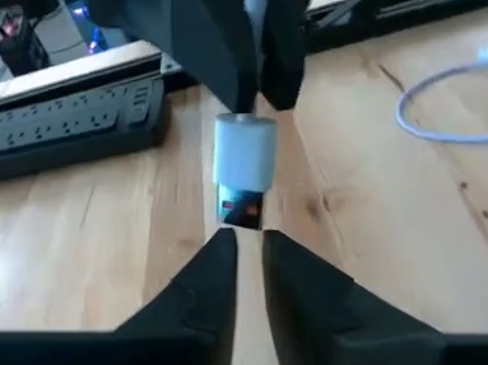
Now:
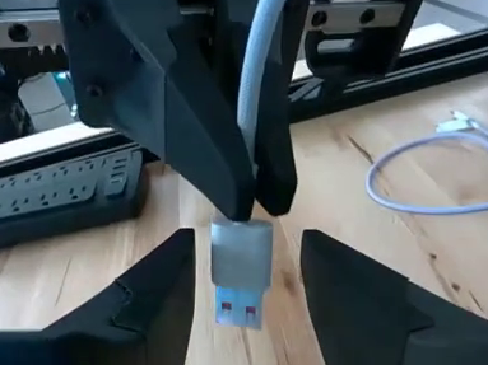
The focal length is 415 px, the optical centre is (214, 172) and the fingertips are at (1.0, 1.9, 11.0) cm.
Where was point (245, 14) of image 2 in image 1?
out of view
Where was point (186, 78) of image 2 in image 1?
out of view
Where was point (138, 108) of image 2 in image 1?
[148, 5]
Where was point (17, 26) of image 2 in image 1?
out of view
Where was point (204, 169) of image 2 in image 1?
[209, 62]
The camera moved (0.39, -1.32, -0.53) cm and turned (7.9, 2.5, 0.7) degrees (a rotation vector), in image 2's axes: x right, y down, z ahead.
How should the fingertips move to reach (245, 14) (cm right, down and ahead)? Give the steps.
Same point in image 1: out of view, so can't triangulate
Depth by eye ≈ 10.8 cm
Right of the camera = (x - centre x) × depth / focal length = (245 - 214) × 10.8 / 415 = 0.8 cm
Down from the camera = (y - centre y) × depth / focal length = (14 - 172) × 10.8 / 415 = -4.1 cm
Offset = (right, down, depth) - fingertips = (0.8, -4.1, 10.8) - (1.0, 1.9, 11.0) = (-0.2, -6.0, -0.2) cm
If I closed now, would that point be between the fingertips? no
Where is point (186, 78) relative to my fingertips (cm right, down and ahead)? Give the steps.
Same point in image 1: out of view, so can't triangulate
Depth by eye ≈ 9.3 cm
Right of the camera = (x - centre x) × depth / focal length = (186 - 214) × 9.3 / 415 = -0.6 cm
Down from the camera = (y - centre y) × depth / focal length = (78 - 172) × 9.3 / 415 = -2.1 cm
Offset = (right, down, depth) - fingertips = (-0.6, -2.1, 9.3) - (1.0, 1.9, 11.0) = (-1.6, -4.0, -1.7) cm
If I closed now, would that point be between the fingertips? no
